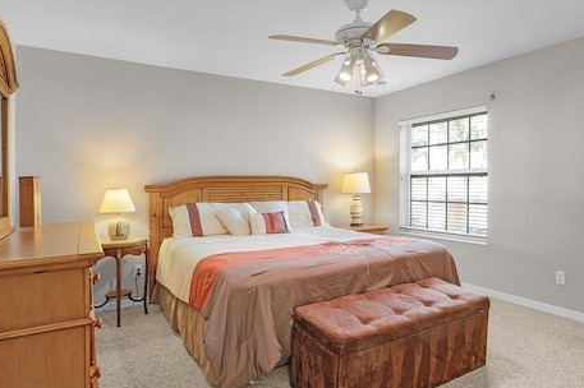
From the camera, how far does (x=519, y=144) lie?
3.65m

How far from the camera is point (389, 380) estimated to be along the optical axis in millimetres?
2064

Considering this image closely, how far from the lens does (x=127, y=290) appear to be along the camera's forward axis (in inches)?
153

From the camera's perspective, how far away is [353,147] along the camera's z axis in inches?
212

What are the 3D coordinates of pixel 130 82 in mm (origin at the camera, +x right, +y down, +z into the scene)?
(-1589, -1126, 4048)

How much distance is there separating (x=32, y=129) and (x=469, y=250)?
4.46m

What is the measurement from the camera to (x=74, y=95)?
12.5 ft

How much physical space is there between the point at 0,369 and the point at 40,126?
2.94m

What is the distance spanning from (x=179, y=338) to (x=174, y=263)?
0.59m

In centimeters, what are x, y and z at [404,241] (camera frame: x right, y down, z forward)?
(97, 41, 327)

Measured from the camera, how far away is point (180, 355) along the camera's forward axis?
2.88 meters

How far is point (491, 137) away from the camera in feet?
12.9

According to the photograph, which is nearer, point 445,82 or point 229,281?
point 229,281

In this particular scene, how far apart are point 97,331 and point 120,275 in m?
0.48

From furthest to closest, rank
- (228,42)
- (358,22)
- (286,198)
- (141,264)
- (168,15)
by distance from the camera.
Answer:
(286,198), (141,264), (228,42), (168,15), (358,22)

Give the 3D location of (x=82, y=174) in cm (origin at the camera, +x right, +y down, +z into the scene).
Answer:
(-194, -19, 388)

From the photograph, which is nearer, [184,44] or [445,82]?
[184,44]

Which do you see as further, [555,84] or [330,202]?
[330,202]

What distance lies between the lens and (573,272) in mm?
3221

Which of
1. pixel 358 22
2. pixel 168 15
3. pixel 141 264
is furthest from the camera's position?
pixel 141 264

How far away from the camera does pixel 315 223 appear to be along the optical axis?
15.1 ft

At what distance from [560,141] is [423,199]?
1.85 meters

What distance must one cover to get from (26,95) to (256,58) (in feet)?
6.70
